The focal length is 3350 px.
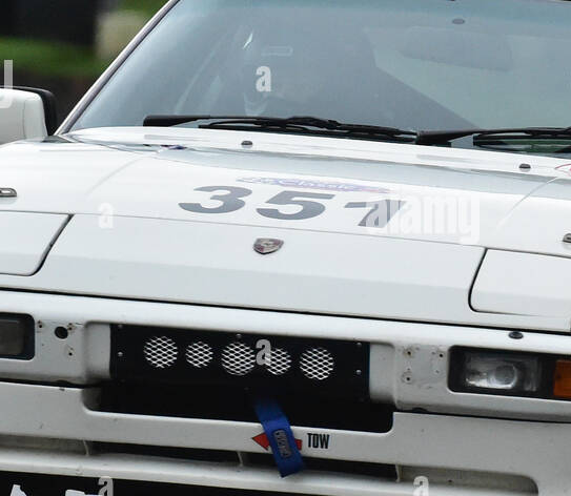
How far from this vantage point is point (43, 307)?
23.9ft

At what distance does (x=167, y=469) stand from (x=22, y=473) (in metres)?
0.34

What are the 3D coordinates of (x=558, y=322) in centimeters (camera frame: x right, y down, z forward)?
(58, 16, 713)

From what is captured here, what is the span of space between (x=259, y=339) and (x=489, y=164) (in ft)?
3.32

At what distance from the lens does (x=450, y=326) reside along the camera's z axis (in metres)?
7.12

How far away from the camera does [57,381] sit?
7.31 metres

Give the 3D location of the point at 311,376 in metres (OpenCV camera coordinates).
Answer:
(0.06, 0.28, 7.16)

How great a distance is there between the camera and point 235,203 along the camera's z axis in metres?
7.45

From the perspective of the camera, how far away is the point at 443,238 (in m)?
7.29

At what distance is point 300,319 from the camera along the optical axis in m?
7.15

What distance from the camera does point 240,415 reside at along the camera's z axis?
7.25 m

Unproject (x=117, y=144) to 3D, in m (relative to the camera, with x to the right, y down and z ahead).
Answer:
(-0.41, -0.25, 8.18)

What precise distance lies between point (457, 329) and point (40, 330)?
0.92 m

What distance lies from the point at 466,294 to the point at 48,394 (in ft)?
3.10

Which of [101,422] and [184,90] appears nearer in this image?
[101,422]

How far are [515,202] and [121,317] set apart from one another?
93cm

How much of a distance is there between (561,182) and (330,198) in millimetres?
603

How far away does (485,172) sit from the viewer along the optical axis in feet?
25.7

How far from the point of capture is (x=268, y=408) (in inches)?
284
